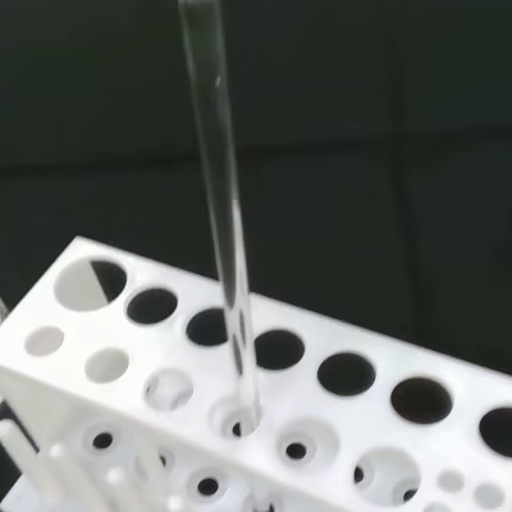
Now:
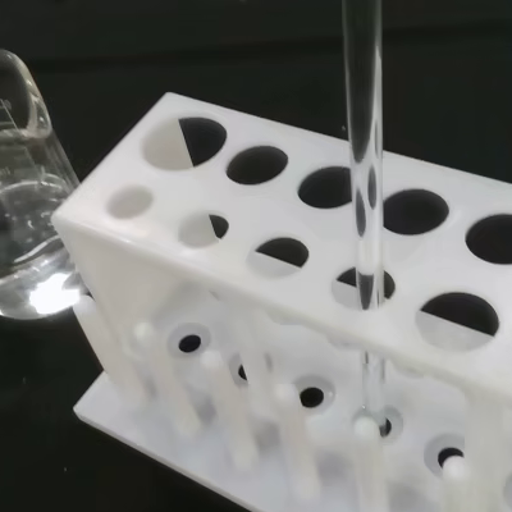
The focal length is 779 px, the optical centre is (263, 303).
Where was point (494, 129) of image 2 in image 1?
[360, 237]
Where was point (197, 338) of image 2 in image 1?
[109, 436]
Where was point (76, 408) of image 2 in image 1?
[1, 506]
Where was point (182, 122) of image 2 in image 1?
[90, 262]
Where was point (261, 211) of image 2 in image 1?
[156, 349]
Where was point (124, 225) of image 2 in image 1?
[40, 363]
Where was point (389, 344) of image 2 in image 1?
[257, 468]
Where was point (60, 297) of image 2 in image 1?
out of view
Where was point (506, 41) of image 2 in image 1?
[371, 154]
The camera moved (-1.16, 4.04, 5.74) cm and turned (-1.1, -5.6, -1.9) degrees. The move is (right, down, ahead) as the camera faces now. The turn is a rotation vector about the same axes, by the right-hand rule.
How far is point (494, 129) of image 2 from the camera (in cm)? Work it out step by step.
Same point in image 1: (360, 237)
Lens distortion: small
Corrected for the turn = (360, 237) rotated by (1.1, 5.6, 1.9) degrees = (441, 225)
Parallax in y = 225 - 129 = 96 px
Pixels from centre = 225 - 303 = -78 px
Depth = (focal length * move down - pixels from centre * move ahead) / parallax = (779 * 4.04 - (-78) * 5.74) / 96 = (3147.16 - (-447.72)) / 96 = 3594.88 / 96 = 37.4 cm
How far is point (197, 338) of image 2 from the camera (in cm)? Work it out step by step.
Same point in image 1: (109, 436)
Lens distortion: small
Corrected for the turn = (109, 436) rotated by (1.1, 5.6, 1.9) degrees = (183, 415)
Parallax in y = 415 - 338 = 77 px
Pixels from centre = 415 - 303 = 112 px
Depth = (focal length * move down - pixels from centre * move ahead) / parallax = (779 * 4.04 - 112 * 5.74) / 77 = (3147.16 - 642.88) / 77 = 2504.28 / 77 = 32.5 cm
